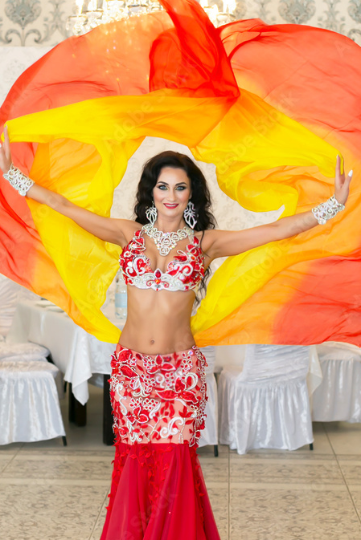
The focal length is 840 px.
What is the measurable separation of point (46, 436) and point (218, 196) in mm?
2982

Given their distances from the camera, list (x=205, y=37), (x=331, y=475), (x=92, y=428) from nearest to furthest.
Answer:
(x=205, y=37) → (x=331, y=475) → (x=92, y=428)

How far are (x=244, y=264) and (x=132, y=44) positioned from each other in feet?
3.19

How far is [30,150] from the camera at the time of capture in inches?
133

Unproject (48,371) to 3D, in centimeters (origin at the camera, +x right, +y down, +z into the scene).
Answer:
(-88, 68, 563)

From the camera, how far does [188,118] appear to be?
121 inches

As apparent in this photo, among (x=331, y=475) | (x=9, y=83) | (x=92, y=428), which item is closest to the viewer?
(x=331, y=475)

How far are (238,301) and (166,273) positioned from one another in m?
0.42

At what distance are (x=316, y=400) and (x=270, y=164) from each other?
10.7ft

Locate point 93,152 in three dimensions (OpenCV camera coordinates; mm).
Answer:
(-348, -474, 3368)

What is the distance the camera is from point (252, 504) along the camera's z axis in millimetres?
4549

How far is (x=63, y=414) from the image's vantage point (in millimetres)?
6473

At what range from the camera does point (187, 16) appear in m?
2.89

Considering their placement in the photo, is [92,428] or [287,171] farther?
[92,428]

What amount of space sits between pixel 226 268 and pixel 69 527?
169cm

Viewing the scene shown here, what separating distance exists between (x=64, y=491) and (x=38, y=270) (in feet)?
5.92

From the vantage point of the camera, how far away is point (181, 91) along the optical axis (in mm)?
3075

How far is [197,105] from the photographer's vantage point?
3.03 metres

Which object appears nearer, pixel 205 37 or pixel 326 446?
pixel 205 37

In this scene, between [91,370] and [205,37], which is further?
[91,370]

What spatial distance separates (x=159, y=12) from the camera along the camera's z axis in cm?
319

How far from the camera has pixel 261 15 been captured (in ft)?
24.6

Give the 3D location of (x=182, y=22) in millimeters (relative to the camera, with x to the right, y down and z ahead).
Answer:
(8, -858, 2899)
